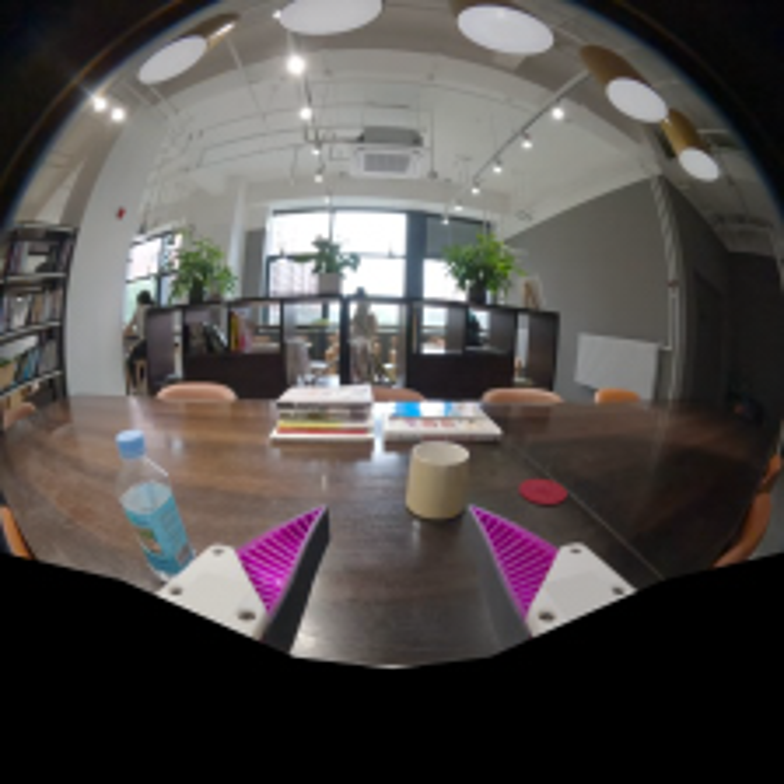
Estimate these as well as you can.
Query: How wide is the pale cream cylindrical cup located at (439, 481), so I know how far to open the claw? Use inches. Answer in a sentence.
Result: The width of the pale cream cylindrical cup located at (439, 481) is 3.2in.
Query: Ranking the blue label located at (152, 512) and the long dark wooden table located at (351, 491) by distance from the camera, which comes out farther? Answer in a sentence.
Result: Between the long dark wooden table located at (351, 491) and the blue label located at (152, 512), the one that lies farther from the camera is the long dark wooden table.
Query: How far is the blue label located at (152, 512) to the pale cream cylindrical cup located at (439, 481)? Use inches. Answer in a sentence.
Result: distance from the blue label located at (152, 512) to the pale cream cylindrical cup located at (439, 481) is roughly 13.4in
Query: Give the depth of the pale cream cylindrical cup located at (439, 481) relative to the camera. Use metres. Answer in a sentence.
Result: The distance between the lens and the pale cream cylindrical cup located at (439, 481) is 0.387m.
